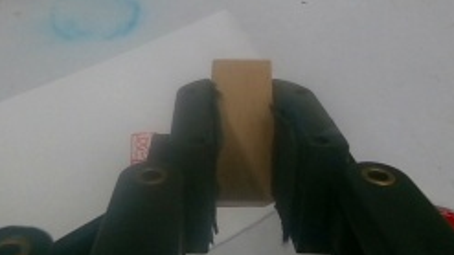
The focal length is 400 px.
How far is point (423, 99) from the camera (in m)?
0.20
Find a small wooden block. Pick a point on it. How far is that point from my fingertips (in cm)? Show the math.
Where the fingertips would meet: pixel (240, 125), depth ≈ 11.2 cm
Small wooden block: pixel (243, 131), depth ≈ 9.8 cm
Forward = object depth - fingertip depth = 9.8 - 11.2 = -1.4 cm
Right of the fingertips ≈ 0.0 cm
Down from the fingertips ≈ 0.0 cm
Total distance = √(forward² + right² + down²) = √((-1.4)² + 0.0² + 0.0²) = 1.4 cm
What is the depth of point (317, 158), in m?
0.08
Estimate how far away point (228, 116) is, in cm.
9.9
